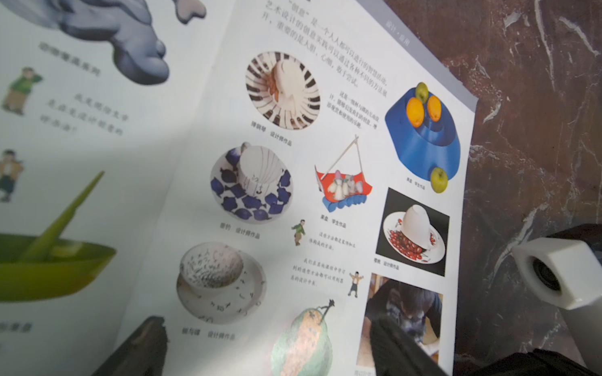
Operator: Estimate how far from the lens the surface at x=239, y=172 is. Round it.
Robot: 11 cm
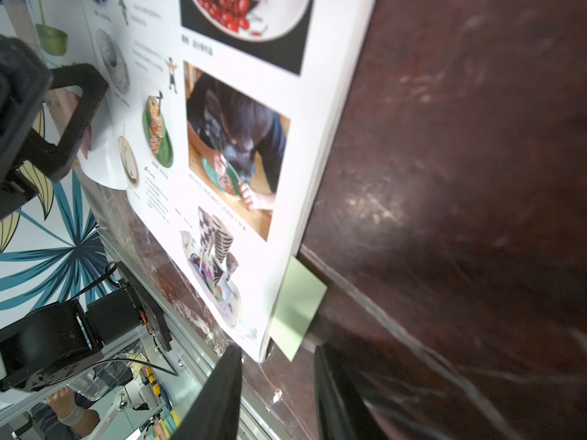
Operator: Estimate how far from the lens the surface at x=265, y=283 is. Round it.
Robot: 11 cm
